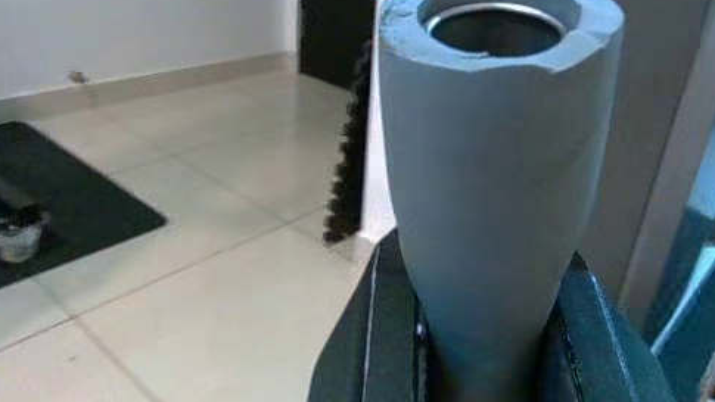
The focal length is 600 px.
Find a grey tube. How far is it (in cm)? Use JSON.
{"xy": [507, 233], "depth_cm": 6.2}
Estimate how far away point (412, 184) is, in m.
0.06
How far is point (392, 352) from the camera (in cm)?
7.0
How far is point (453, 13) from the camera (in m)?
0.07
